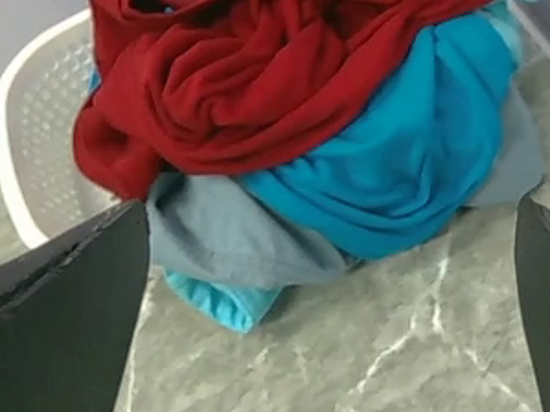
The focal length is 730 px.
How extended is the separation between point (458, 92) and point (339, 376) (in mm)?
201

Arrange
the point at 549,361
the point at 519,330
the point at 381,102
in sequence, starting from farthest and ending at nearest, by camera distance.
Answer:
the point at 519,330 → the point at 381,102 → the point at 549,361

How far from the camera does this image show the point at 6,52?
26.49 inches

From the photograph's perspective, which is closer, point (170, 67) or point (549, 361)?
point (549, 361)

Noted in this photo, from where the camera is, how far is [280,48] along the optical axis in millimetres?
442

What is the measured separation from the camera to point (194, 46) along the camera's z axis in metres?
0.42

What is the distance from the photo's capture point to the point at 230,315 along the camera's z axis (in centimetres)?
50.6

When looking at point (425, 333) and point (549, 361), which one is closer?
point (549, 361)

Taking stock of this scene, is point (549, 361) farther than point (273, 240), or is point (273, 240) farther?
point (273, 240)

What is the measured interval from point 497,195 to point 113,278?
15.52 inches

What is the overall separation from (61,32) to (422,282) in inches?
13.94

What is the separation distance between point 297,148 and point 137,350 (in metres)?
0.21

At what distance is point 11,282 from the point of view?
106mm

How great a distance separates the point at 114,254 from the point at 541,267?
7.6 centimetres

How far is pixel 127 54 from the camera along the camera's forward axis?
0.47m

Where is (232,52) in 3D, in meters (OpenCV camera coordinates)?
(-0.025, -0.092, 0.430)

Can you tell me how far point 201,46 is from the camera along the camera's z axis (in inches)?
16.63

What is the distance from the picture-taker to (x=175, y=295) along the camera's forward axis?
1.817ft

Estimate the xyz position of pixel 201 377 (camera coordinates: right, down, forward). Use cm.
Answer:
(-4.9, 11.6, 51.6)

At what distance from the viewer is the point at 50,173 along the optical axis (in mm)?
585

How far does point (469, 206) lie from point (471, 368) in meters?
0.11

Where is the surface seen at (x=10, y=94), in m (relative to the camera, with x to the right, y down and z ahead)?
(-0.207, -0.088, 0.586)

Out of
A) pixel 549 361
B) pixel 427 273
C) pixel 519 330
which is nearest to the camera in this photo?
pixel 549 361
